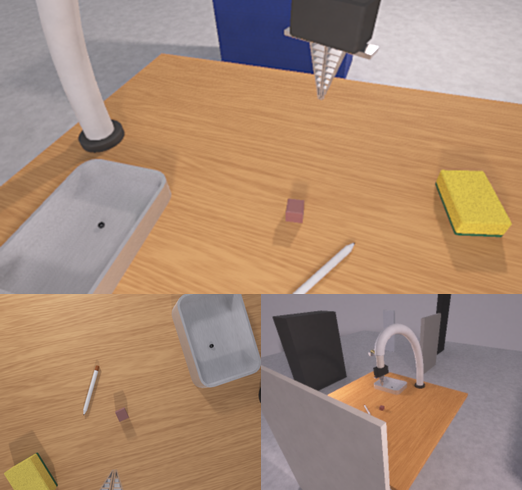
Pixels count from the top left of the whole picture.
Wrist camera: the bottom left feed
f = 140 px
Depth-wise, of the nut located at (212, 345) and the sponge located at (31, 475), the nearer is the sponge.
The direct distance between the nut located at (212, 345) and the tray located at (217, 330) works out to 4.9 cm.
The distance from the camera to the tray located at (217, 330) is 39.7 cm.
The scene depth at the cube located at (122, 414) is 35.1 cm.
The spot at pixel (82, 458) lies at roughly 36.9 cm from the camera.
